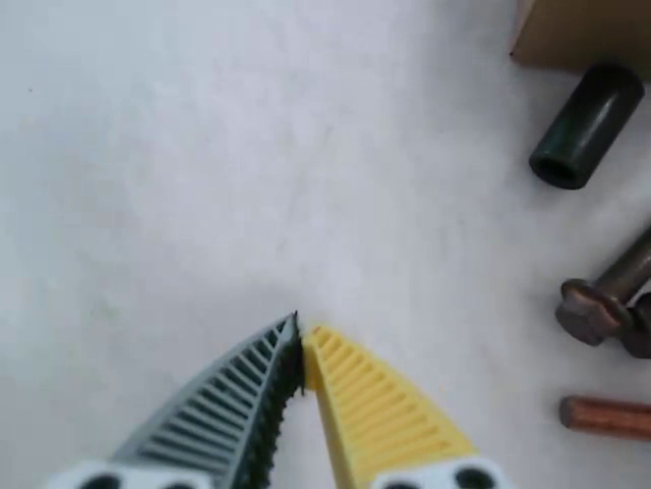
The spot at pixel x=440, y=40 sits 172 millimeters from the camera.
The spot at pixel x=444, y=386 sits 143 millimeters from the camera.
The spot at pixel x=199, y=197 sits 166 millimeters from the camera.
The spot at pixel x=158, y=387 sits 151 millimeters from the camera.
The spot at pixel x=31, y=272 sits 165 millimeters from the camera.
The spot at pixel x=54, y=267 sits 164 millimeters from the camera.
The photo places the spot at pixel x=97, y=212 at a depth of 168 millimeters.
